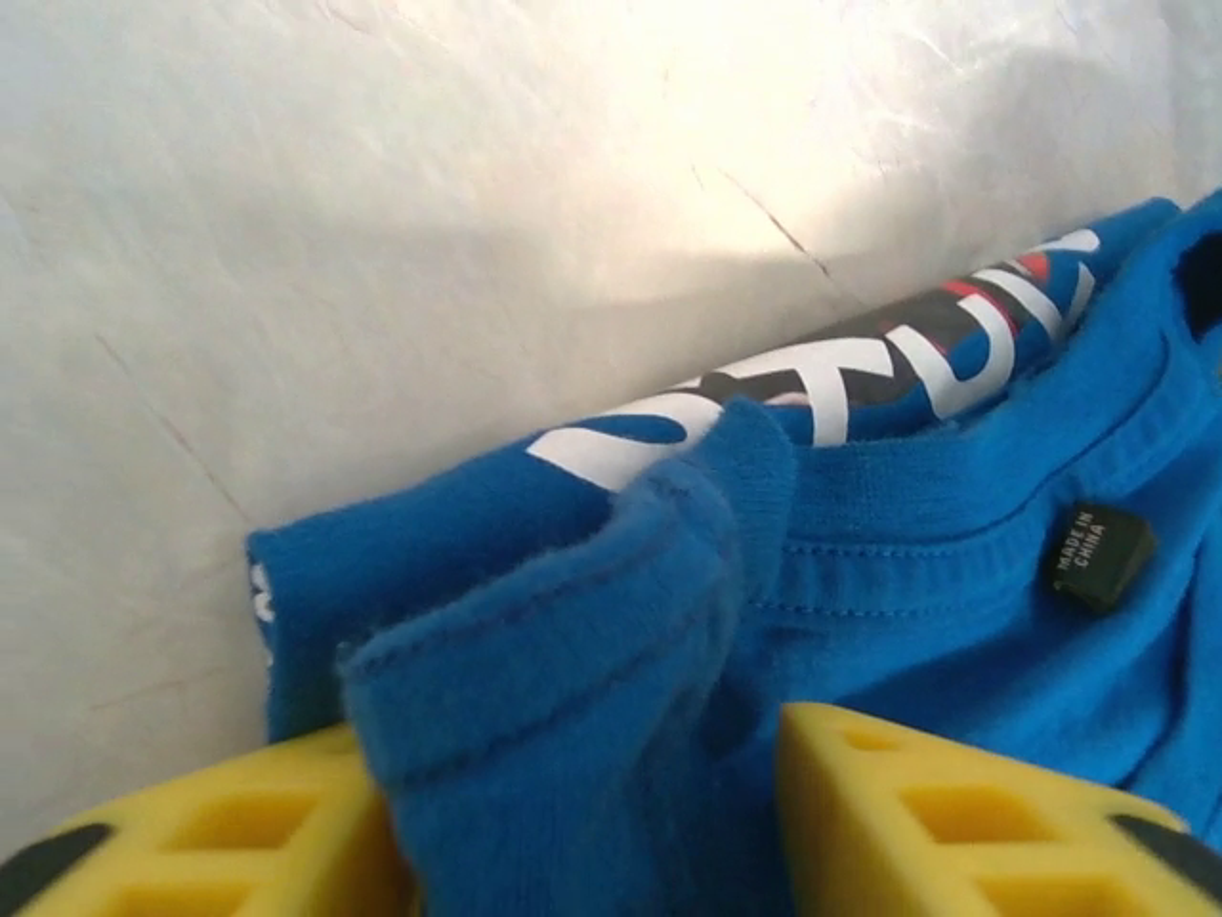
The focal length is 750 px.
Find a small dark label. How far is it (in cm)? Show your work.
Pixel: (1104, 545)
Edges: (1079, 598), (1123, 511)
Size in pixels = sqrt((1123 - 1079)^2 + (598 - 511)^2) = 97 px
Physical size ≈ 1.6 cm
Depth = focal length * physical size / size in pixels = 750 * 1.6 / 97 = 12.4 cm
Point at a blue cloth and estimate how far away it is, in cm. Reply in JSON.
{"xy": [566, 725], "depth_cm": 6.2}
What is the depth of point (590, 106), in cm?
10.9
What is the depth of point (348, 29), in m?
0.09
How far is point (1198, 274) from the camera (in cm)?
13.8
